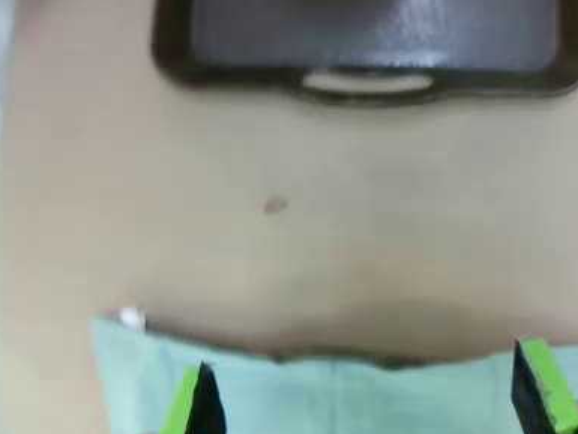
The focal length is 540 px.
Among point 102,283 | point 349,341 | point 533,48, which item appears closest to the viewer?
point 533,48

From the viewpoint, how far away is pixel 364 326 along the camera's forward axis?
1.164 ft

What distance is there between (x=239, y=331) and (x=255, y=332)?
0.47 inches

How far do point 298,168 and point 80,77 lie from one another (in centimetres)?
18.3

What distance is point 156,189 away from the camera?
14.89 inches

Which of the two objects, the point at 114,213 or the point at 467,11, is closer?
the point at 467,11

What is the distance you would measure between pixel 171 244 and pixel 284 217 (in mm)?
84

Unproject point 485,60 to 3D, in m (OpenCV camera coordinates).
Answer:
(0.125, -0.099, 0.323)

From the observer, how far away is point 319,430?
35.7 centimetres

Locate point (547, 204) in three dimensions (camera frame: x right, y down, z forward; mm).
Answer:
(166, -6, 325)

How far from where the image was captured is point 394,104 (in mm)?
311

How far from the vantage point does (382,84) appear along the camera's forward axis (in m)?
0.339

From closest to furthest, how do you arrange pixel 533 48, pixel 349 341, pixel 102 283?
1. pixel 533 48
2. pixel 349 341
3. pixel 102 283

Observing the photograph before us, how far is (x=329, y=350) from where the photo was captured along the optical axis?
0.361 metres

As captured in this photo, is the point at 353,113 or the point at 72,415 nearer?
the point at 353,113

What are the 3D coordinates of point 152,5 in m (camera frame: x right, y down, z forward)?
(-0.102, -0.152, 0.370)

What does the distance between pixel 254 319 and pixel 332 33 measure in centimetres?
19.8

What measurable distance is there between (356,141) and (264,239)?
8.9cm

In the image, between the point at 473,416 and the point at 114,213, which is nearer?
the point at 473,416

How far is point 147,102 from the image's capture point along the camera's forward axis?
37.5 centimetres

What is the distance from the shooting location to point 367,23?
337 millimetres

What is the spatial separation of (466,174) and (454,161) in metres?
0.012

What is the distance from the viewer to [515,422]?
0.322 metres
